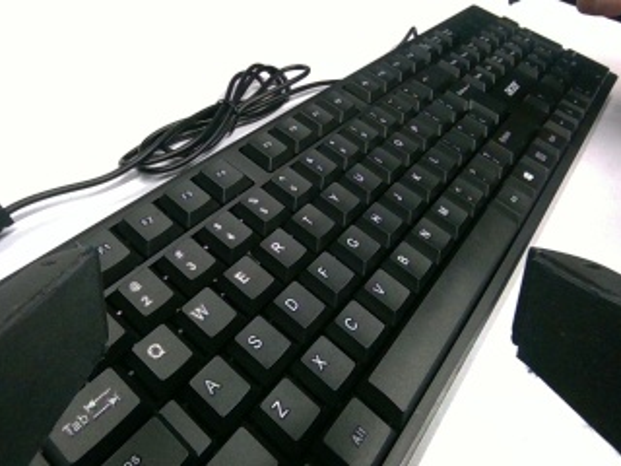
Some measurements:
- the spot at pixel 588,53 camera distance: 40.4cm.
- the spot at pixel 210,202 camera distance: 16.0cm.
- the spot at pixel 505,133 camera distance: 24.4cm.
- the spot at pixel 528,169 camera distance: 22.7cm.
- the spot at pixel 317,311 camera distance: 14.1cm.
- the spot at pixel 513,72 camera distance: 30.5cm.
